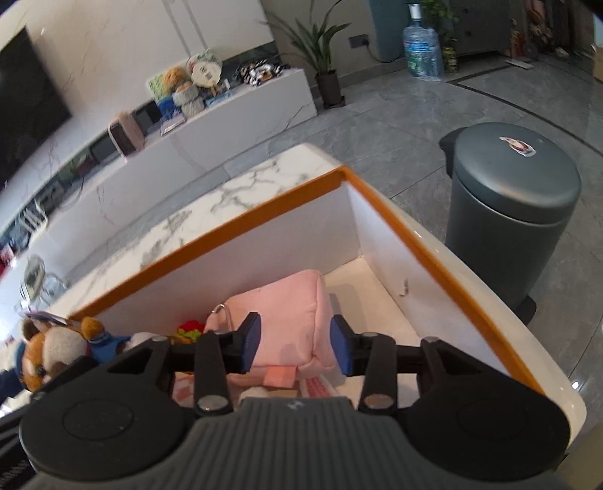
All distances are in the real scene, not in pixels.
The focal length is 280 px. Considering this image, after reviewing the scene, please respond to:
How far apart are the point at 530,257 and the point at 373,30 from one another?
1.978 m

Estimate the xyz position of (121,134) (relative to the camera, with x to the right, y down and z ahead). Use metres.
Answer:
(-0.844, -0.573, 1.078)

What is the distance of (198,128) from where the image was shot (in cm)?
125.5

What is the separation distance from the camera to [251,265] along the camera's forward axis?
0.241 meters

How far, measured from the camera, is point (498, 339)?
0.102 m

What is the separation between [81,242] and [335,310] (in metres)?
1.608

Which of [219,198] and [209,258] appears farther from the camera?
[219,198]

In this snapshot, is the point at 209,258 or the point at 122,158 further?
the point at 122,158

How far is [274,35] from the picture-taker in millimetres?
1304

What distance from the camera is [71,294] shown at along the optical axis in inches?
16.90

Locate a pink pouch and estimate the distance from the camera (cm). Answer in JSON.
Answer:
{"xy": [286, 313], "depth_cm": 21.3}

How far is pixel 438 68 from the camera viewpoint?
4.825 feet

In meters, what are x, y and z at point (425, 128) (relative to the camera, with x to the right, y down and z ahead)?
(0.610, -0.595, 1.154)

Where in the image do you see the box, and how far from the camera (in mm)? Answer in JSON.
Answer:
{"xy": [241, 222], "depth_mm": 210}

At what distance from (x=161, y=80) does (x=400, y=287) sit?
1.574 m

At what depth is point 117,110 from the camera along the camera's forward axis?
46.39 inches

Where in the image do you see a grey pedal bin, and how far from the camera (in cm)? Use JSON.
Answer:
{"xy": [512, 210], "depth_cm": 30.9}

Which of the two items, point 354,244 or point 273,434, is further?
point 354,244

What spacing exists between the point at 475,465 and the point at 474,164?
429 millimetres

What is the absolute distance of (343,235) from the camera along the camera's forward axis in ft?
0.848
